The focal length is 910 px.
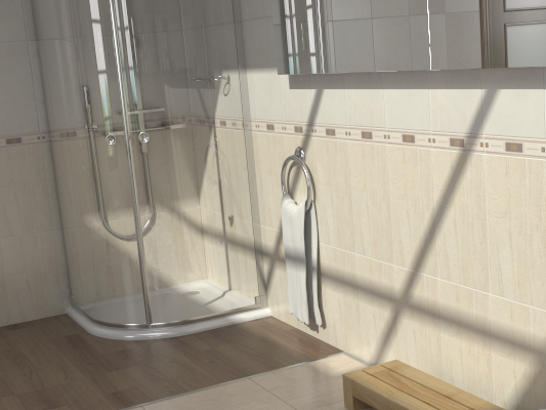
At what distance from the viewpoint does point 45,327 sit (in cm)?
511

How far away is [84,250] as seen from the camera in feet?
16.0

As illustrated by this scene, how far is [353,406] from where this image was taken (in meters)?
3.53

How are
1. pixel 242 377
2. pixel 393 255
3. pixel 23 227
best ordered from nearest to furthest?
pixel 393 255, pixel 242 377, pixel 23 227

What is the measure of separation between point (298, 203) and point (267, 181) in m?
0.34

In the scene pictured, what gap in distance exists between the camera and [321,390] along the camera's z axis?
12.5 feet

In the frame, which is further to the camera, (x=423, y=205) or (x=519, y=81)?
(x=423, y=205)

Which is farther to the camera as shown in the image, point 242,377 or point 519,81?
point 242,377

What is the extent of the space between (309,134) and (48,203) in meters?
1.80

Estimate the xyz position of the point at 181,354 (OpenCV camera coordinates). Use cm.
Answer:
(-45, 73, 443)

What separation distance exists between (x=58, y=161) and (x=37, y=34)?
70 cm

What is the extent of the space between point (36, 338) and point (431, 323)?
234cm

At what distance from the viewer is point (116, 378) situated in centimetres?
416

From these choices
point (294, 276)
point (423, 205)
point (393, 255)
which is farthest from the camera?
point (294, 276)

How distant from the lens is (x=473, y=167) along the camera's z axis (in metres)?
3.19

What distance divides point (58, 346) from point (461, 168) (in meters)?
2.47

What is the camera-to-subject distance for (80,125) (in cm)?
468

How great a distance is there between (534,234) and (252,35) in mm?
2150

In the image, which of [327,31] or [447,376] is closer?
[447,376]

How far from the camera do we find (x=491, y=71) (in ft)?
9.97

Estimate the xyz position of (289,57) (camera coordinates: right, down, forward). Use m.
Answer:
(0.08, -0.66, 4.13)

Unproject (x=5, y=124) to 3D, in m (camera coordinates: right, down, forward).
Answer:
(-1.48, -0.44, 5.10)

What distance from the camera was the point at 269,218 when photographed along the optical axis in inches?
188
